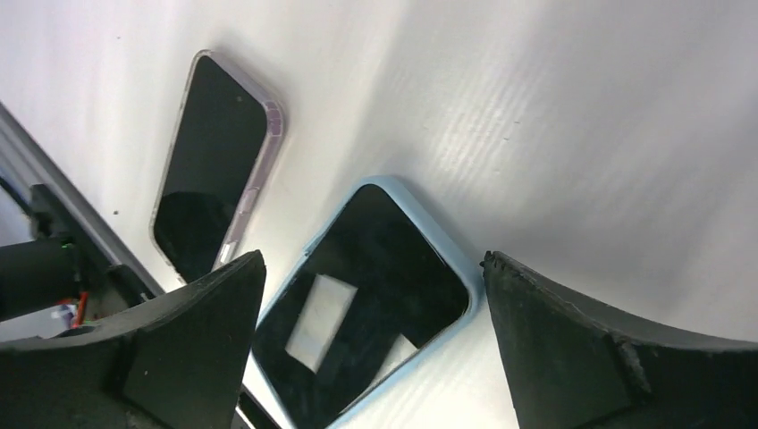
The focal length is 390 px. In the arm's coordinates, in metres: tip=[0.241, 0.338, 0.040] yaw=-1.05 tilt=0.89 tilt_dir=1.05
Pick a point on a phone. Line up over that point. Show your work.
Phone: at (377, 297)
Spot straight below the gripper: (399, 248)
Gap right in the picture: about -0.012 m
Gap up in the picture: about -0.024 m
Picture right, in the arm's axes = (cos(yaw), sin(yaw)) = (cos(-1.05), sin(-1.05)) = (0.498, -0.867)
Picture up, in the arm's axes = (-sin(yaw), cos(yaw)) = (0.867, 0.498)
Move = gap right * picture right + gap up * picture up = -0.012 * (0.498, -0.867) + (-0.024) * (0.867, 0.498) = (-0.027, -0.002) m
New position = tip + move = (0.241, 0.338) + (-0.027, -0.002) = (0.214, 0.336) m
Distance to move = sqrt((-0.027)^2 + (-0.002)^2) = 0.027 m
Lined up before the move (within 0.02 m)? 0.027 >= 0.02, so no
